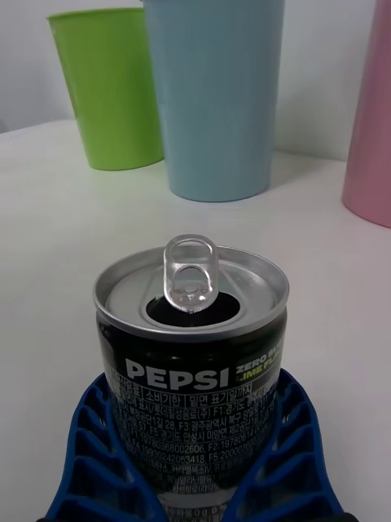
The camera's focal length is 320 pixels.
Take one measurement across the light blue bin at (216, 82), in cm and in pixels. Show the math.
True size: about 14.1 cm
Edge pixels: (158, 100), (275, 100)
Apparent size = 275 - 158 = 117 px
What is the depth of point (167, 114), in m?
0.387
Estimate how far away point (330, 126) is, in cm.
50.5
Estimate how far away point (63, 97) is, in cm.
96.8
